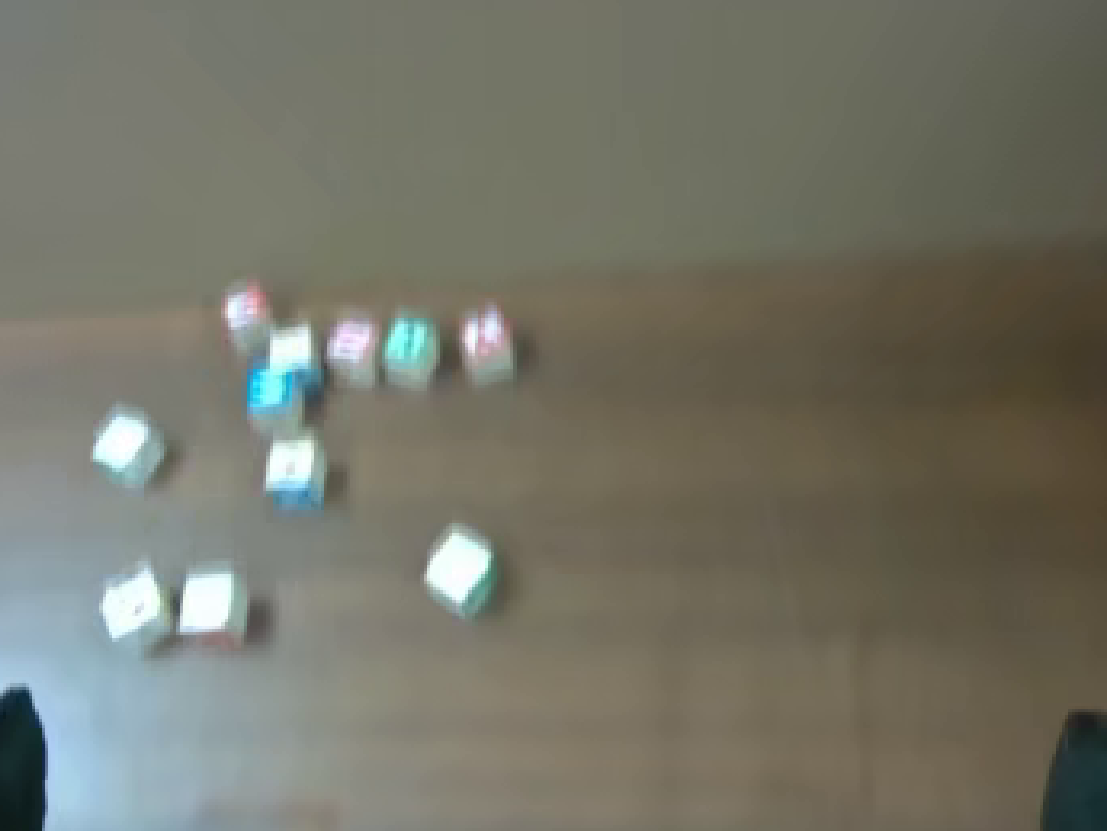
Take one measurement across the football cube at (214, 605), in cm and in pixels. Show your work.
Actual size ≈ 4.7 cm
Opposite edges: (209, 644), (220, 565)
Size in the image = √((220 - 209)² + (644 - 565)²) = 80 px
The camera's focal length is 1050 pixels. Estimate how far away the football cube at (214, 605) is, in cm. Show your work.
Depth = focal length · actual size / size in the image = 1050 · 4.7 / 80 = 61.7 cm
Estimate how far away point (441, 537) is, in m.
0.667
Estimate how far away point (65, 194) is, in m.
0.719
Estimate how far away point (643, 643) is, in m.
0.613
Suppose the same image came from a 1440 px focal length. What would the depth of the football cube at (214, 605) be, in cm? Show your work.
Depth = focal length · actual size / size in the image = 1440 · 4.7 / 80 = 84.6 cm
